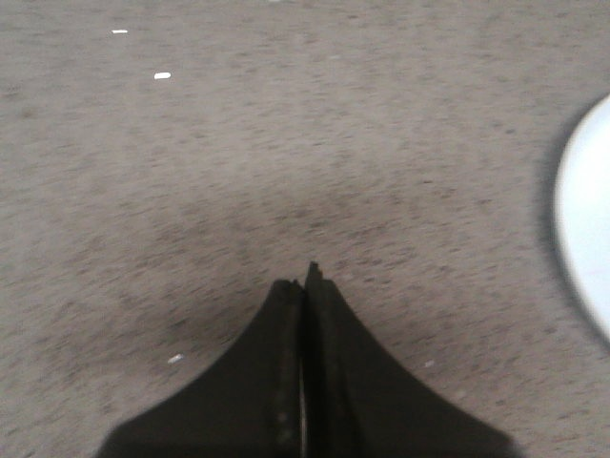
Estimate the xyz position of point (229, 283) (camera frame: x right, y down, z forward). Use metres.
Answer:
(-0.039, 0.039, 0.240)

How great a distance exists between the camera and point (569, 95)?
0.277 m

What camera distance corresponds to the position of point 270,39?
0.282 m

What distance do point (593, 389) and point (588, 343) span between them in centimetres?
2.2

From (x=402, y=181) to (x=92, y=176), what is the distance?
0.169 meters

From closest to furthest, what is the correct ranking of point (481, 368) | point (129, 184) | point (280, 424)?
point (280, 424), point (481, 368), point (129, 184)

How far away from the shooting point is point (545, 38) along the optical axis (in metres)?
0.288

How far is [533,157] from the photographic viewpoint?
0.265 m

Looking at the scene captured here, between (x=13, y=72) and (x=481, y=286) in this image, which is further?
(x=13, y=72)

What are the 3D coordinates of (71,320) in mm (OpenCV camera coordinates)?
(-115, 55, 232)

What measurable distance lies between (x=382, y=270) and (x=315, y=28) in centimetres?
15.2

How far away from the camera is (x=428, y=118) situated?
27.0cm

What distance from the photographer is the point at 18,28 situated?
27.8 cm

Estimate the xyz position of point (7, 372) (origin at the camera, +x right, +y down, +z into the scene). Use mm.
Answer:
(-142, 78, 224)

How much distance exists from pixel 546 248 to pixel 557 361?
2.24 inches

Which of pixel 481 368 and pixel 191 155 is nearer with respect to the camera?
pixel 481 368

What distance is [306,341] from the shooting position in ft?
0.344

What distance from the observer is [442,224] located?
25.2cm

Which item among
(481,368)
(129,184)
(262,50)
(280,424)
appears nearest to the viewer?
(280,424)

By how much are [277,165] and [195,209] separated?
1.99 inches

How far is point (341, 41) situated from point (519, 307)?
0.180 m

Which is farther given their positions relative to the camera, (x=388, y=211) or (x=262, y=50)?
(x=262, y=50)

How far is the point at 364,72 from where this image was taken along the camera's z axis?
0.911 feet
